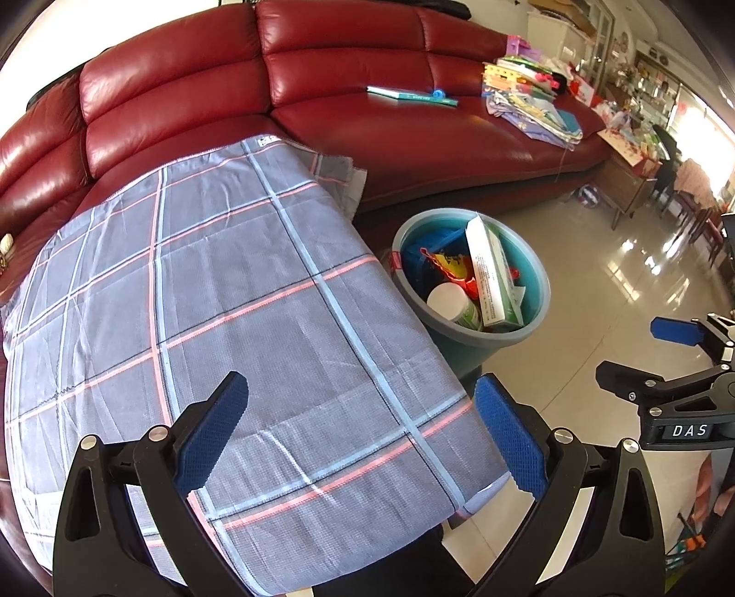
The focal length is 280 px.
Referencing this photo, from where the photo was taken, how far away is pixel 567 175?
0.948 meters

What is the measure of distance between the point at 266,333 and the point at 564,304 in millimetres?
1070

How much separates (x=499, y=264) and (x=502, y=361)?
0.508 metres

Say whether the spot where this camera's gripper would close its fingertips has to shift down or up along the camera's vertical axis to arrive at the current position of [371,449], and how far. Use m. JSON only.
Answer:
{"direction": "down", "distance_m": 0.071}

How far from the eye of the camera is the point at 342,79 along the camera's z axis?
0.812m

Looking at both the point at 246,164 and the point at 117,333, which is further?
the point at 246,164

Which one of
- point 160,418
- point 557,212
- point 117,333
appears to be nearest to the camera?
point 160,418

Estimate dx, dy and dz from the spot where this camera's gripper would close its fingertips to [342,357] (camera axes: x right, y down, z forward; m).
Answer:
(-0.012, 0.011, 0.088)

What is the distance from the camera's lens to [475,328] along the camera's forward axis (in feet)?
1.111

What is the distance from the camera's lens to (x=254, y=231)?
0.982 ft

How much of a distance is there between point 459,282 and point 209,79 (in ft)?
3.313

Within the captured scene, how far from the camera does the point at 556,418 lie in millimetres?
630

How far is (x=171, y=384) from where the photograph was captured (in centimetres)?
19.4

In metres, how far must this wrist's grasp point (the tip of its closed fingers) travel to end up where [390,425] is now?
0.085

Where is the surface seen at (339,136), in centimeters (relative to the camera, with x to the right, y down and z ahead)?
(-4.7, -38.9, 59.7)

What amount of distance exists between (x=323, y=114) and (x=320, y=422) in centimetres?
82.3

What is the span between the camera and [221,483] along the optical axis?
155 millimetres

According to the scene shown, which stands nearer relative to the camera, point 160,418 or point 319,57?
point 160,418

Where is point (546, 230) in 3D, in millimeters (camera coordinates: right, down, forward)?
(903, -330, 1112)

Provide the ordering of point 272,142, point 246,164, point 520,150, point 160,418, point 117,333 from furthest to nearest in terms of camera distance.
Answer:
1. point 520,150
2. point 272,142
3. point 246,164
4. point 117,333
5. point 160,418

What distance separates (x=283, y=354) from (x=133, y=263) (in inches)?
9.65

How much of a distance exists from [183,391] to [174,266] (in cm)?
14.9

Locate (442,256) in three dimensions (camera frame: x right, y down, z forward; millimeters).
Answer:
(113, -58, 369)

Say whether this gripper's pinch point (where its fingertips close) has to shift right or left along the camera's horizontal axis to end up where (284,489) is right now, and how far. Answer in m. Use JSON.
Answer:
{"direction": "left", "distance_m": 0.052}

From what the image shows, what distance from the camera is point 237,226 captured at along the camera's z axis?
303 millimetres

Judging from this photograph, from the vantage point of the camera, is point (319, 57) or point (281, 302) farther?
point (319, 57)

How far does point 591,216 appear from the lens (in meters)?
1.261
